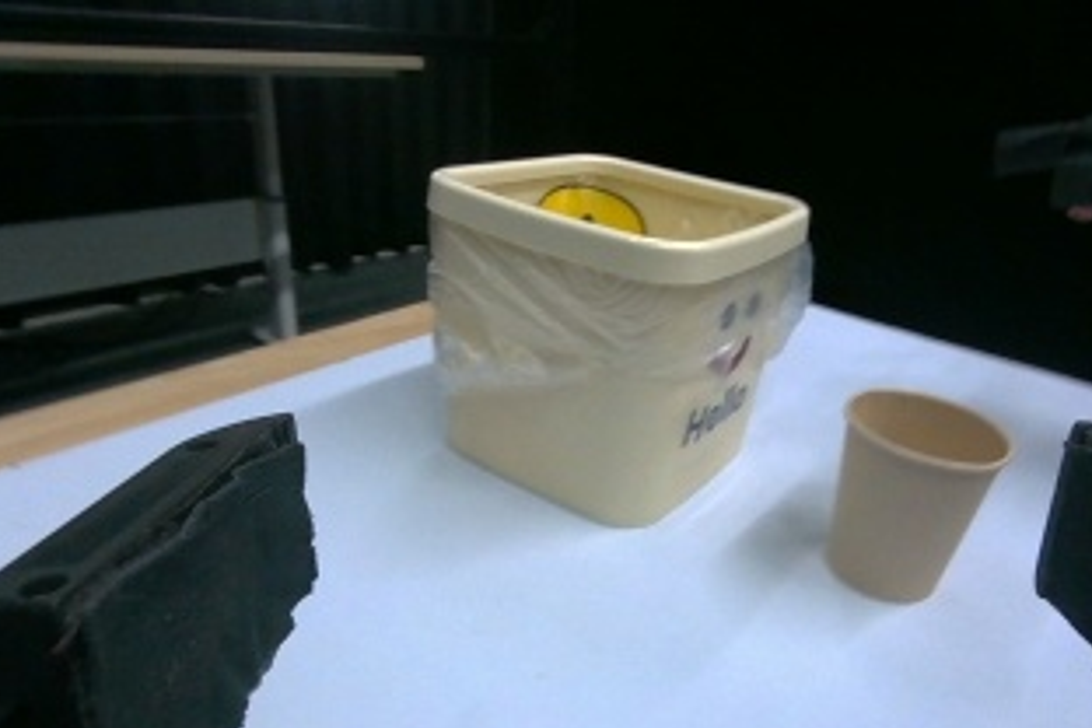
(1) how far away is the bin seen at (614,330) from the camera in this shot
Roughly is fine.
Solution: 34 cm
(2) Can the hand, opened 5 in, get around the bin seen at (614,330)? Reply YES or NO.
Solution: NO
